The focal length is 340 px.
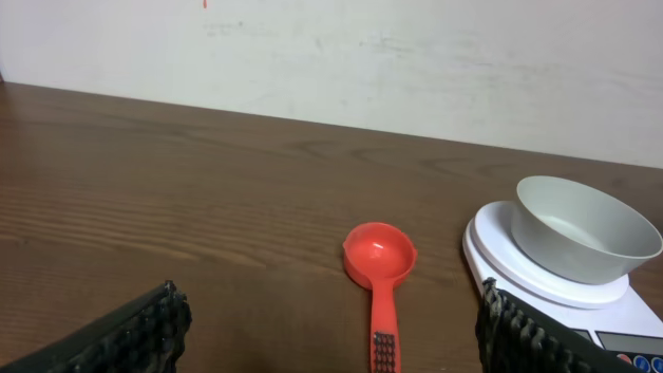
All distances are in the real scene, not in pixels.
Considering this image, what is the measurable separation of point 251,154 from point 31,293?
27.8cm

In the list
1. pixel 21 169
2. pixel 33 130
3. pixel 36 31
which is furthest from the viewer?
pixel 36 31

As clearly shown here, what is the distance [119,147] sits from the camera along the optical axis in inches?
17.94

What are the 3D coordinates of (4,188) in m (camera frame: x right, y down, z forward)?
(-0.340, 0.002, 0.358)

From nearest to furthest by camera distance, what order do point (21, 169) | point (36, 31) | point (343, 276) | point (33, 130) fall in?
1. point (343, 276)
2. point (21, 169)
3. point (33, 130)
4. point (36, 31)

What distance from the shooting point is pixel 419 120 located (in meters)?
0.59

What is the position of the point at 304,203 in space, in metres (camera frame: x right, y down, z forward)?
(-0.031, 0.020, 0.402)

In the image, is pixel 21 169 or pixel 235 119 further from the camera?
pixel 235 119

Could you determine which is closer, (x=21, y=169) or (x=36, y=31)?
(x=21, y=169)

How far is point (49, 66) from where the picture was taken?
1.864 ft

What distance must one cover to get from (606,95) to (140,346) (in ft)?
2.42

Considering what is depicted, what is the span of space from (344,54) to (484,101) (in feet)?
0.82

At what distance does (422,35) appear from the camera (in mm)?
520

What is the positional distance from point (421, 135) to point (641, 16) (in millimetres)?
364

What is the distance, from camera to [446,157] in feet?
1.81

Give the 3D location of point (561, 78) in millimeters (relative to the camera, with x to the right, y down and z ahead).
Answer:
(381, -179, 557)

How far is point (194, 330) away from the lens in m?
0.25

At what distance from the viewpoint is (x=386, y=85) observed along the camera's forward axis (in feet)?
1.84

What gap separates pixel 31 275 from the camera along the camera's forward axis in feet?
0.90

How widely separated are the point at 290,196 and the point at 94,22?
43.0 centimetres

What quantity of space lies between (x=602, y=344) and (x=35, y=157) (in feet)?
1.99

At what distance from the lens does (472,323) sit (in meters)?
0.29

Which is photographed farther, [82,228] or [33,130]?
[33,130]
